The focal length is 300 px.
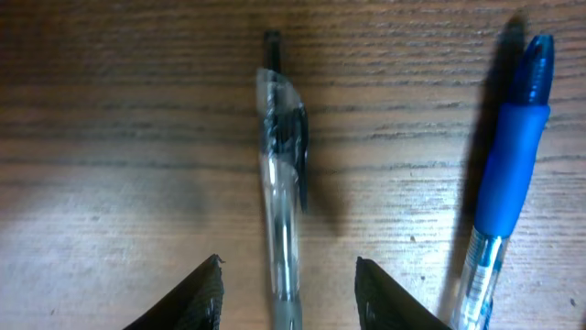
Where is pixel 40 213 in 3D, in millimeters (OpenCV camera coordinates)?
(-98, 19, 116)

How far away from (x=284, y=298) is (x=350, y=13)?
104mm

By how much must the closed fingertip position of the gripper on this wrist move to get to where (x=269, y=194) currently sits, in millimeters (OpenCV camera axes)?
(-7, -24, 7)

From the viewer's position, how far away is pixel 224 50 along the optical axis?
0.088 metres

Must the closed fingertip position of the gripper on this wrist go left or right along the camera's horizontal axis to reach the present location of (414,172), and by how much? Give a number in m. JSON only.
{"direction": "right", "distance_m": 0.042}

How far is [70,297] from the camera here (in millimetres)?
133

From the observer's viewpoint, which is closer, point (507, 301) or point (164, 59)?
point (164, 59)

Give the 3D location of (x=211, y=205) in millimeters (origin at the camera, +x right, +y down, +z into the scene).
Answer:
(-29, 15, 109)

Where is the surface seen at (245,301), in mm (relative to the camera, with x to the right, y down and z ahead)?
(-19, 59, 126)

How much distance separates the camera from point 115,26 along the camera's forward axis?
0.287 feet

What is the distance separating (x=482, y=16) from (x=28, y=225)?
175 millimetres

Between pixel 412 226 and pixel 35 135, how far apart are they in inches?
5.41

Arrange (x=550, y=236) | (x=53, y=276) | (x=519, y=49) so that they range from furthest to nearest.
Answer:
(x=53, y=276), (x=550, y=236), (x=519, y=49)

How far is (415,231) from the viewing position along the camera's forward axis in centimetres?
10.7

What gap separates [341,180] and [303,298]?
5.6cm

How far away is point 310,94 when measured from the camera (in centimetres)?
9.1

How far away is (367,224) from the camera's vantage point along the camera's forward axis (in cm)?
10.8

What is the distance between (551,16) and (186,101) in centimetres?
10.6

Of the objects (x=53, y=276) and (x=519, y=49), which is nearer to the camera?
(x=519, y=49)

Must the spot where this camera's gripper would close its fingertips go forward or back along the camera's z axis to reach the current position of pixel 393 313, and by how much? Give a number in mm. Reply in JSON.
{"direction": "back", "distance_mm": 33}

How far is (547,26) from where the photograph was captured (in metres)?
0.080

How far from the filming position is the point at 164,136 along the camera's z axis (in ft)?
0.328

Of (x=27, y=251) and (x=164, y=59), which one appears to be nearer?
(x=164, y=59)

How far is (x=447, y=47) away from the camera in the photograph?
84mm

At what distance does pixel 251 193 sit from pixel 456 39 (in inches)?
3.12

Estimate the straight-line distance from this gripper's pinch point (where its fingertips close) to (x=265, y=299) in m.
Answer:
0.039

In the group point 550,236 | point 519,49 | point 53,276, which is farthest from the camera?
point 53,276
